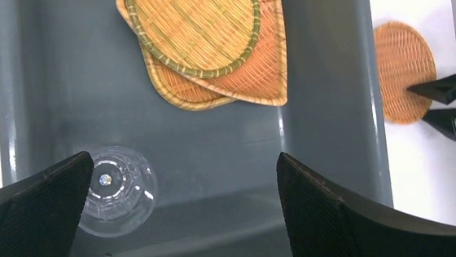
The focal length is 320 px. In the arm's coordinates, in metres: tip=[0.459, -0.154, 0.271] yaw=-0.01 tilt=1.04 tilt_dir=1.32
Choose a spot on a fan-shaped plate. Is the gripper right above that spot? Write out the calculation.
Fan-shaped plate: at (179, 90)
Spot straight below the gripper: (112, 156)
Offset right in the picture ≈ 0.076 m
Offset up in the picture ≈ 0.082 m
Picture right, in the arm's axes = (cos(yaw), sin(yaw)) = (cos(-0.01), sin(-0.01)) = (1.000, -0.010)
Picture up, in the arm's axes = (-sin(yaw), cos(yaw)) = (0.010, 1.000)
Move = offset right * picture right + offset up * picture up = 0.076 * (1.000, -0.010) + 0.082 * (0.010, 1.000) = (0.077, 0.081) m
Goal = tip + move = (0.459, -0.154) + (0.077, 0.081) = (0.536, -0.073) m
Length of the move = sqrt(0.077^2 + 0.081^2) = 0.112 m
Lined up (within 0.02 m)? 0.112 >= 0.02, so no
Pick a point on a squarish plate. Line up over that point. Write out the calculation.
Squarish plate: at (265, 21)
Spot straight below the gripper: (112, 156)
Offset right in the picture ≈ 0.186 m
Offset up in the picture ≈ 0.181 m
Picture right, in the arm's axes = (cos(yaw), sin(yaw)) = (cos(-0.01), sin(-0.01)) = (1.000, -0.010)
Picture up, in the arm's axes = (-sin(yaw), cos(yaw)) = (0.010, 1.000)
Move = offset right * picture right + offset up * picture up = 0.186 * (1.000, -0.010) + 0.181 * (0.010, 1.000) = (0.188, 0.179) m
Goal = tip + move = (0.459, -0.154) + (0.188, 0.179) = (0.647, 0.025) m
Length of the move = sqrt(0.188^2 + 0.179^2) = 0.260 m
Lined up before the move (within 0.02 m)? 0.260 >= 0.02, so no
